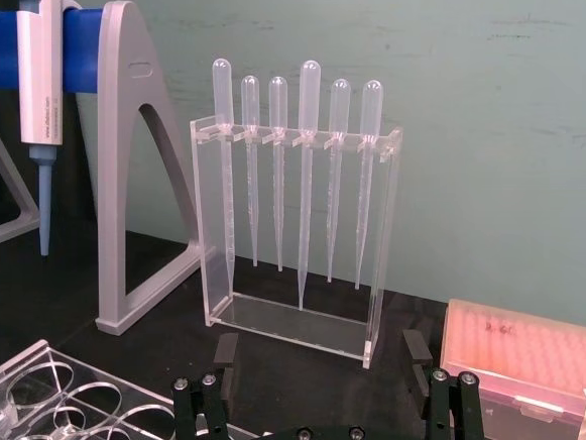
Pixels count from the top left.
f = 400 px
How far into the scene is point (488, 356), counting from the camera (mm)? No need to be exact. Number only.
264
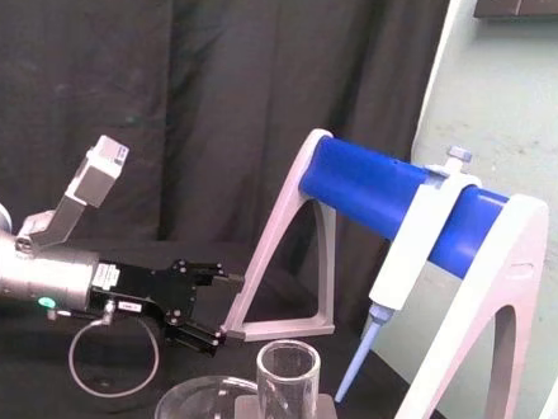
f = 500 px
How far into the scene is point (296, 414), counting from the camera (mm)? No need to be exact. Number only.
127
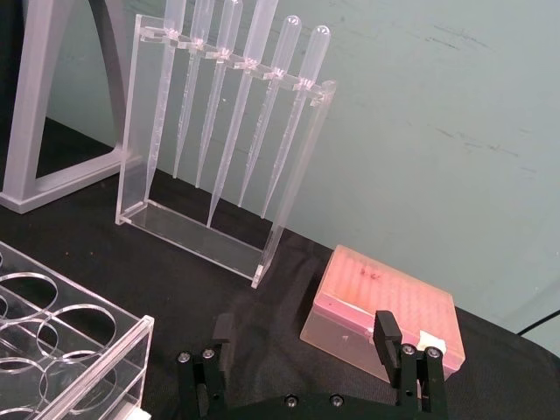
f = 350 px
How far into the scene is point (489, 38), counting from the camera (mm)? No need to be exact. Number only.
518
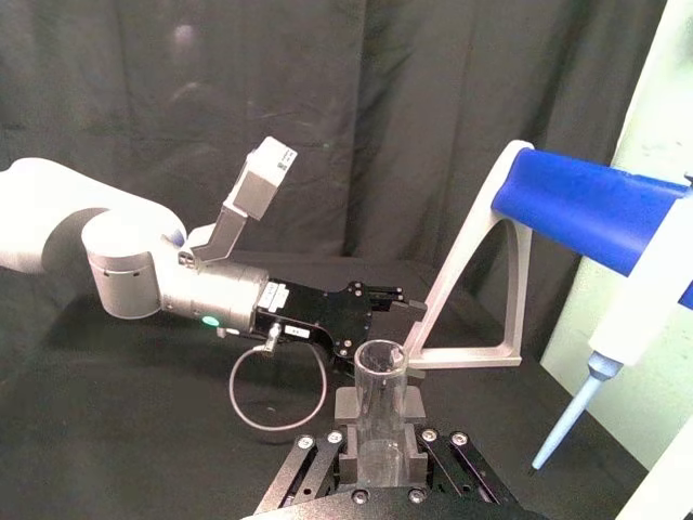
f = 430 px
How far into the scene is point (303, 464), counting from the camera (mm)? No need to be exact. Number only.
125
